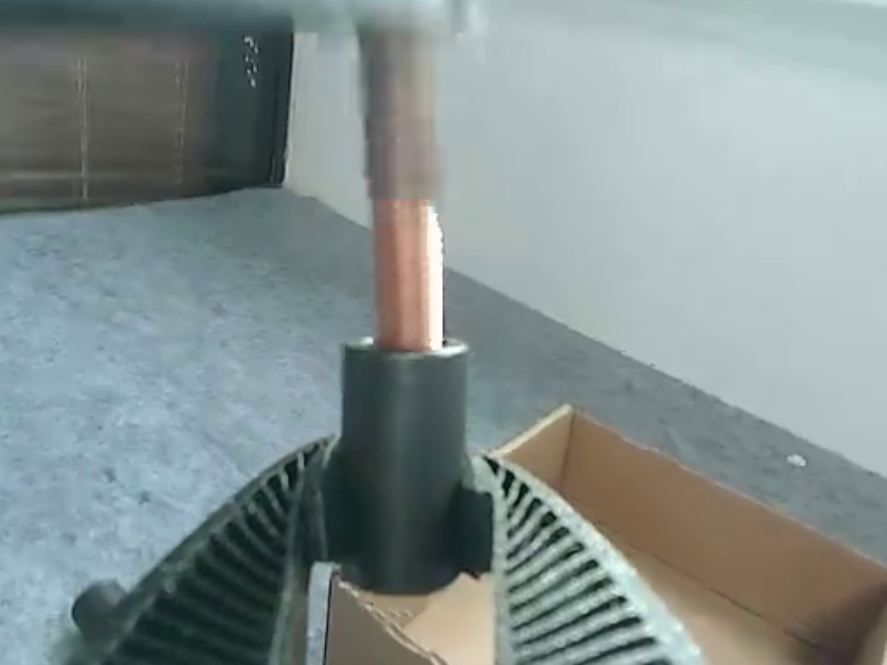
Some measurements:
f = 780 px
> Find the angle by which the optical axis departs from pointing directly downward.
About 65°
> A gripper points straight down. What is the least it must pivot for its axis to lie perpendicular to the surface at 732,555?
About 88°
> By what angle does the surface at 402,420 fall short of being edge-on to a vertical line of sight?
About 16°
